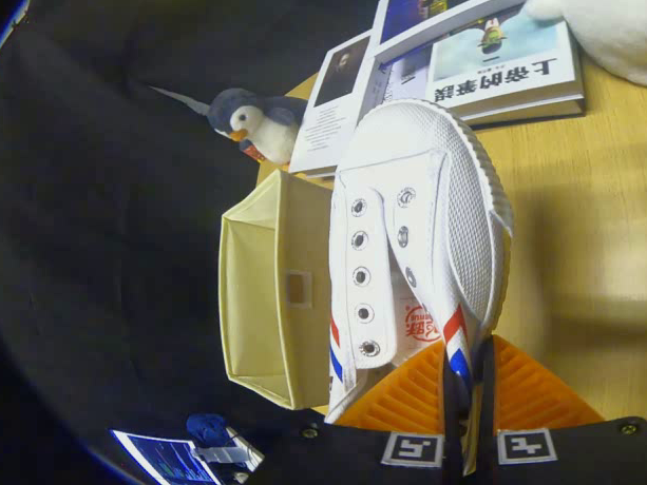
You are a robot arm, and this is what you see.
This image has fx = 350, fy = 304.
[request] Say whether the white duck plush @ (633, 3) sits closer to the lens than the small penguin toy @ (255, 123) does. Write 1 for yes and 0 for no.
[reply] 1
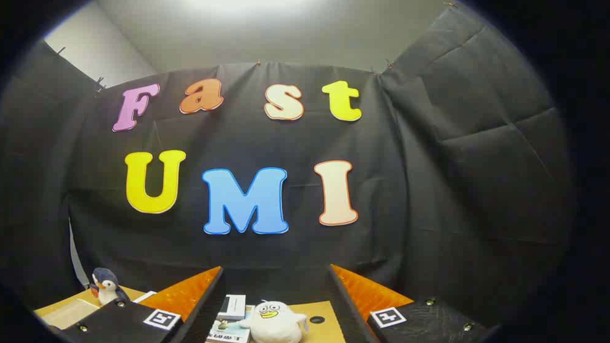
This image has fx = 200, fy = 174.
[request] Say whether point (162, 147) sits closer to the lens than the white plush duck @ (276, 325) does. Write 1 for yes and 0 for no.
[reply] 0
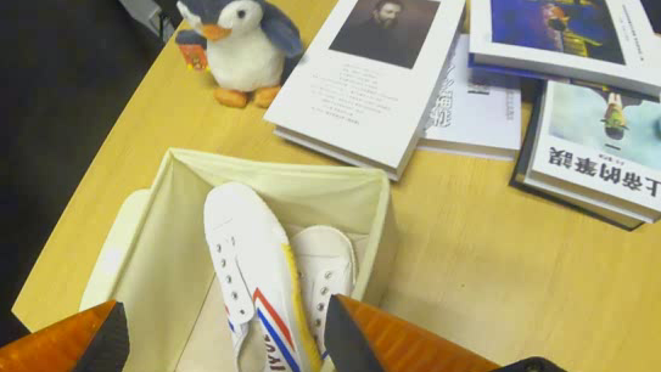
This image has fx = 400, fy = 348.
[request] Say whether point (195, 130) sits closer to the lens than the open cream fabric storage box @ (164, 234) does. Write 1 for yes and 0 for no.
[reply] 0
